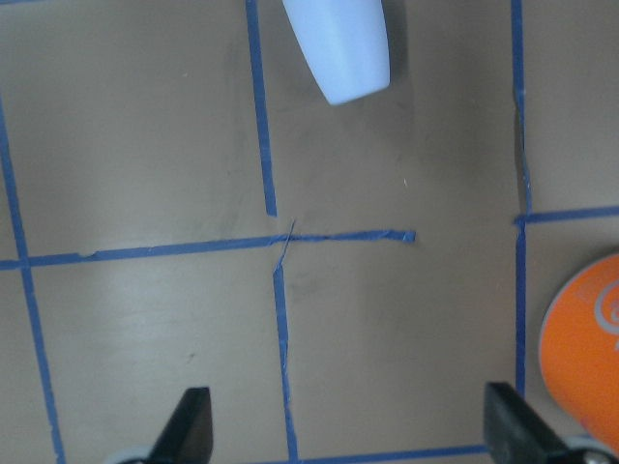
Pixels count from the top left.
Input: Need depth of the spot at pixel column 311, row 368 from the camera. I need it in inches. Digits only.
Output: 17.9
Input: What's the camera's distance to the spot at pixel column 219, row 166, in inches? Digits only.
Output: 16.7
Input: how far away is the spot at pixel column 123, row 402 from the camera in this shot
I need it in inches. Digits only.
Output: 18.1
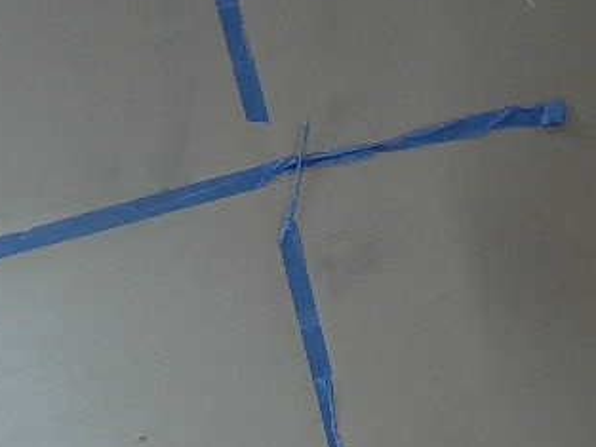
Input: Need depth of the spot at pixel column 524, row 423 from the camera. I need it in inches. Digits only.
Output: 17.1
Input: What's the camera's distance to the spot at pixel column 560, row 27, in inches? Digits only.
Output: 16.4
Input: how far away is the spot at pixel column 65, row 307 from the camera in this shot
I need it in inches. Digits only.
Output: 16.2
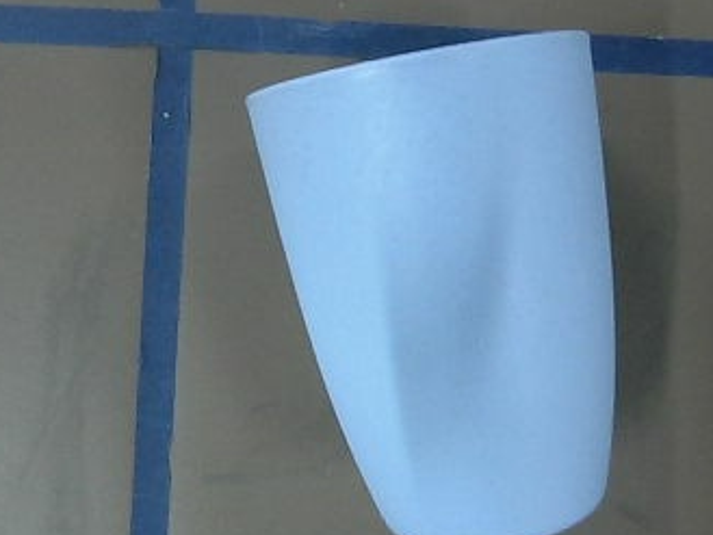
Input: Need depth of the spot at pixel column 430, row 198 from the camera. I need it in inches. Digits only.
Output: 7.9
Input: What's the camera's distance to the spot at pixel column 547, row 20, in inches? Digits only.
Output: 10.7
Input: how far away is the spot at pixel column 313, row 533 from the camera in this shot
I need it in inches. Digits only.
Output: 10.7
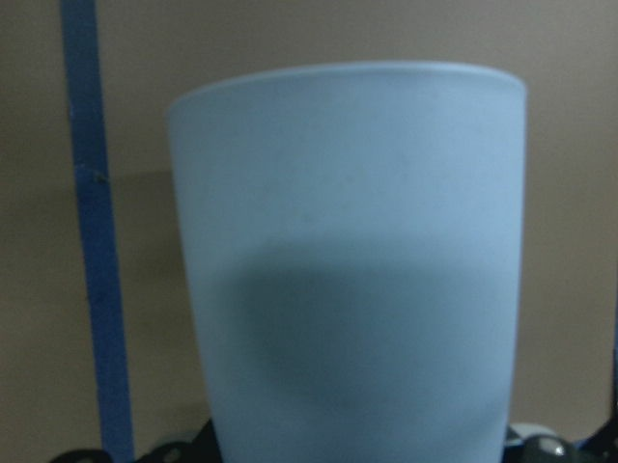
Input: Need depth of the spot at pixel column 238, row 34 from the camera. I need it in inches. Digits only.
Output: 6.2
Input: What's the camera's distance to the spot at pixel column 457, row 40, in inches? Digits only.
Output: 7.4
Input: how far away is the spot at pixel column 54, row 424 from the camera in this shot
I need it in inches. Digits only.
Output: 5.9
